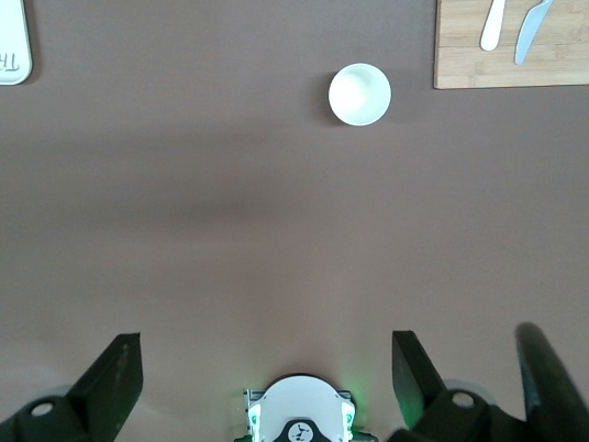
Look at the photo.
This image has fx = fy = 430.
gripper aperture needed for the cup? Reply in plain English.

Side to side, the width of the cup is about 7.7 centimetres.

